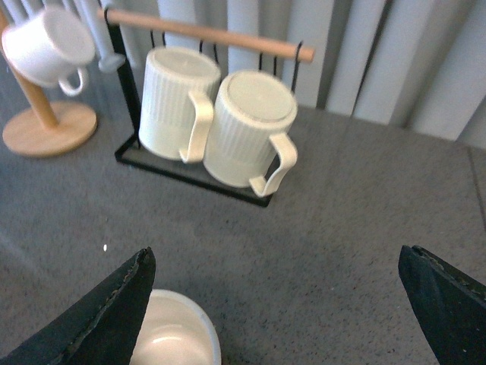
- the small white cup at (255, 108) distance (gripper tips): 7.8 inches
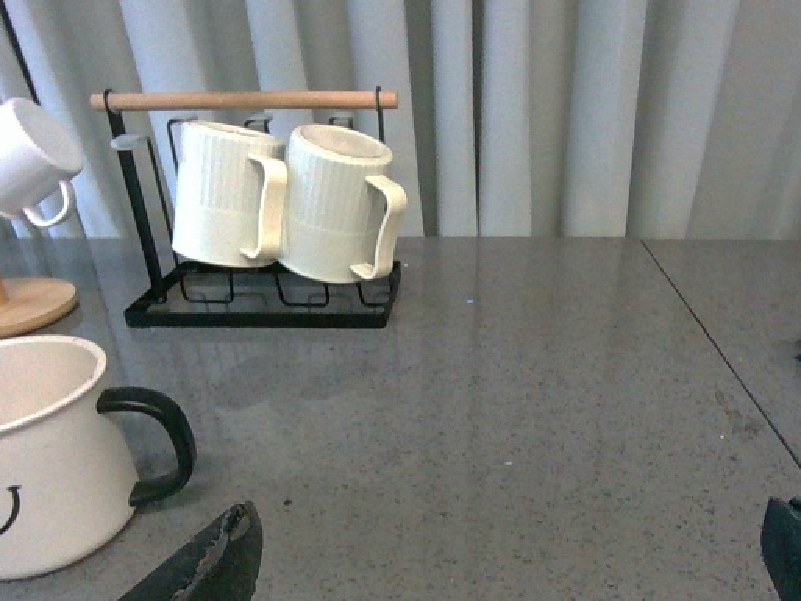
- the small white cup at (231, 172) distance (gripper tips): 16.8 inches
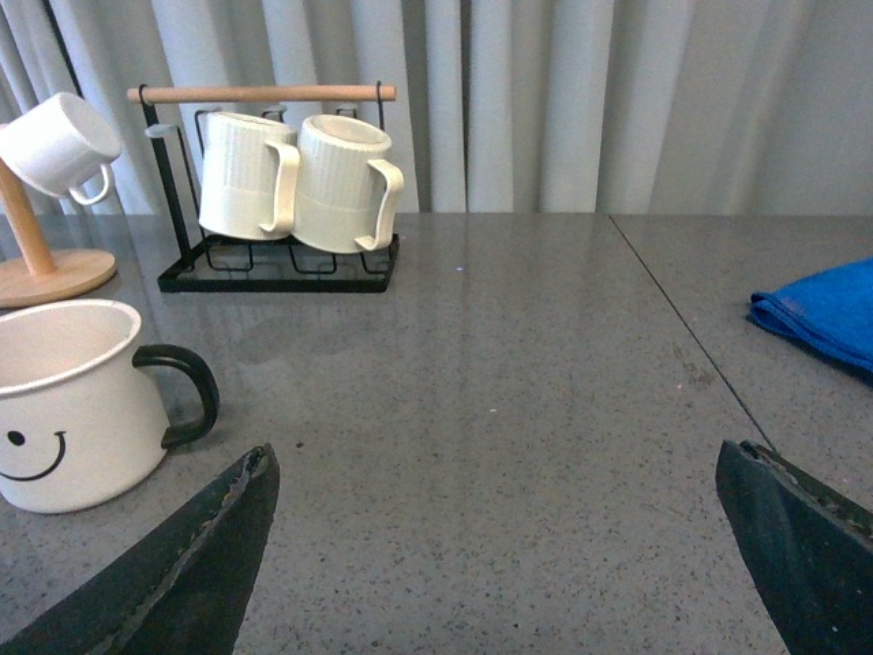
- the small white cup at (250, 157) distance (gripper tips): 16.8 inches
